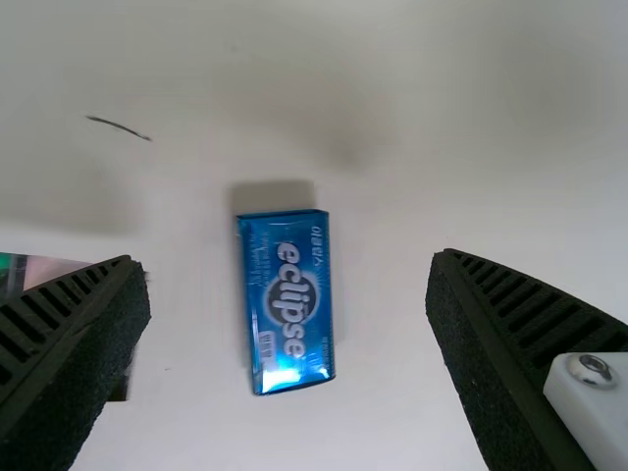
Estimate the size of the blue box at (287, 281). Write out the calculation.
True size ≈ 7.9 cm
Edge pixels: (282, 212), (297, 388)
Apparent size = sqrt((297 - 282)^2 + (388 - 212)^2) = 177 px
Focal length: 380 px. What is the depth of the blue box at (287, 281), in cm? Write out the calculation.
Depth = focal length * true size / apparent size = 380 * 7.9 / 177 = 17.0 cm
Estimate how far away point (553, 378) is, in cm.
6.4
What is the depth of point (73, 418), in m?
0.077
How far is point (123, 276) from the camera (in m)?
0.102
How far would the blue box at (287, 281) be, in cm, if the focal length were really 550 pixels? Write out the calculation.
Depth = focal length * true size / apparent size = 550 * 7.9 / 177 = 24.5 cm
